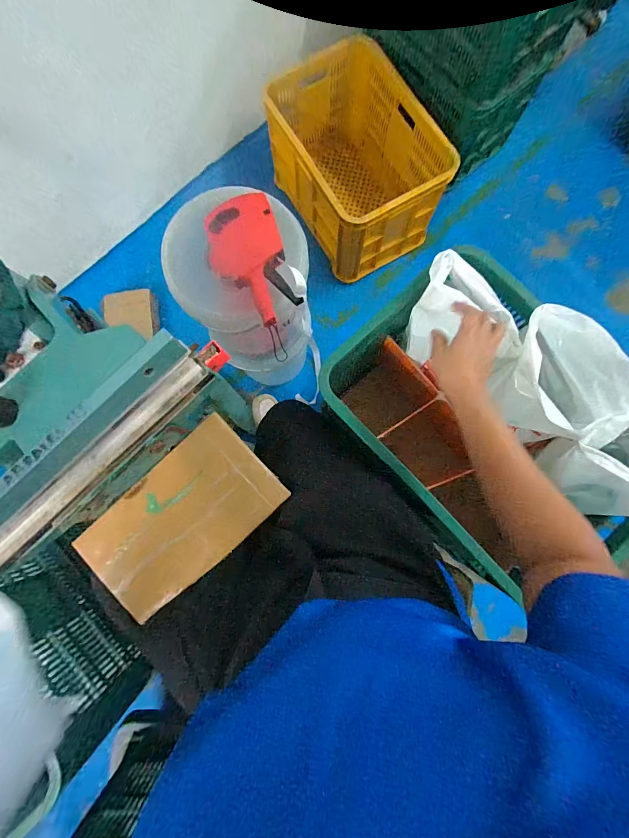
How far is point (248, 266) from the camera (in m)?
0.584
